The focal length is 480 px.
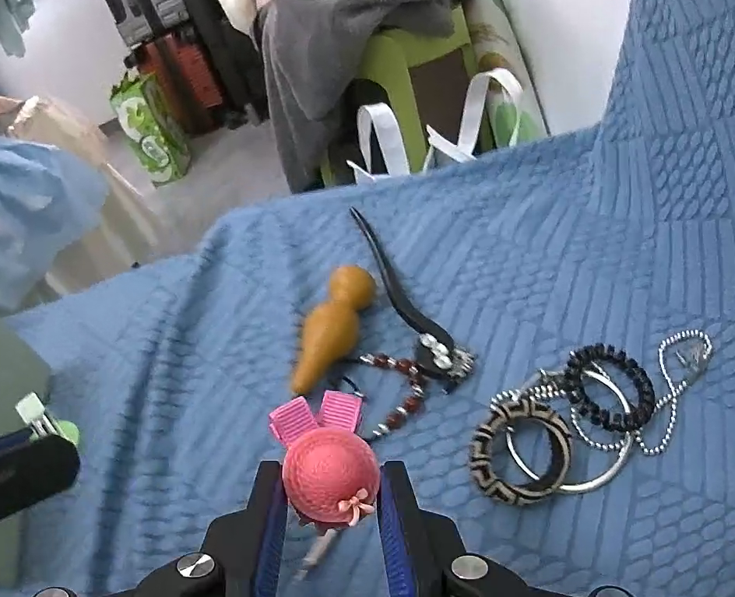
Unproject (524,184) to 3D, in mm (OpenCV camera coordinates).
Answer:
(120, -88, 347)

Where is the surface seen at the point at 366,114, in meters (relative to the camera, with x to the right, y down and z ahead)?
(0.002, -0.195, 0.480)

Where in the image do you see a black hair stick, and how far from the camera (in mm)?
(400, 293), 273 mm

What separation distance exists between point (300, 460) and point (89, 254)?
2.752 ft

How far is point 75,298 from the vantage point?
0.373 metres

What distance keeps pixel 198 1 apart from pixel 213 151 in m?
0.524

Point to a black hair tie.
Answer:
(614, 388)

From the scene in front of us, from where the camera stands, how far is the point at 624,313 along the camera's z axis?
0.252m

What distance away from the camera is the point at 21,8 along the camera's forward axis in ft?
3.923

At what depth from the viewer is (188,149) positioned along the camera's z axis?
149.0 centimetres

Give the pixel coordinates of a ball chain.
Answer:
(676,394)

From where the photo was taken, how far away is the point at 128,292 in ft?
1.160

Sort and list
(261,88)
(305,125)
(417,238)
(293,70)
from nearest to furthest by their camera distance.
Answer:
1. (417,238)
2. (293,70)
3. (305,125)
4. (261,88)

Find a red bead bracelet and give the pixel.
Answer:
(400, 378)

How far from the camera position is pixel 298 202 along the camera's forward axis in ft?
1.237

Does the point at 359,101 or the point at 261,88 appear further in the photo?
the point at 261,88

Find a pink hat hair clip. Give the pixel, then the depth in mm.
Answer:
(330, 477), 106 mm

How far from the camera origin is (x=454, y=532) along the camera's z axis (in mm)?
89

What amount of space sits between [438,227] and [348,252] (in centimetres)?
6.4

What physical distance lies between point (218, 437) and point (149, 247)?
81.8 cm

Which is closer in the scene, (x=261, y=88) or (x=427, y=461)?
(x=427, y=461)

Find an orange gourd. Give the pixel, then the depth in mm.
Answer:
(330, 335), 250 mm

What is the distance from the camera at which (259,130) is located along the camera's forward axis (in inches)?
59.79
